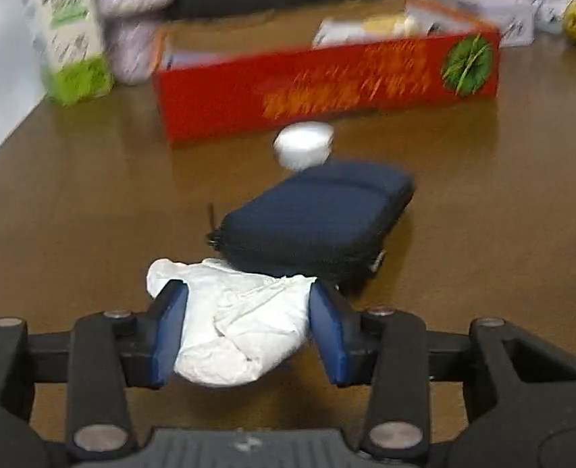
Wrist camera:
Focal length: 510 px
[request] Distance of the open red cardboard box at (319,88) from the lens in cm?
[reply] Approximately 41.8 centimetres.
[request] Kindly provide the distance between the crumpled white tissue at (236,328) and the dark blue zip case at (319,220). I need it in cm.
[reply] Approximately 11.2 centimetres.
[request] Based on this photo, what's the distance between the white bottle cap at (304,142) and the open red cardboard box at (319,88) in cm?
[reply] Approximately 7.7 centimetres.
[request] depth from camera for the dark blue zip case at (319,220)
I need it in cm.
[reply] Approximately 23.8 centimetres.
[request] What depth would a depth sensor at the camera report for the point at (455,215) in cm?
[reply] Approximately 29.8 centimetres.
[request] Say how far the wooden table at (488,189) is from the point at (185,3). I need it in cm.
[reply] Approximately 45.6 centimetres.
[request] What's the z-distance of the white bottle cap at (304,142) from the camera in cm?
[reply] Approximately 36.8 centimetres.
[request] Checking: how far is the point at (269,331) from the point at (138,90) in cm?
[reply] Approximately 52.2 centimetres.
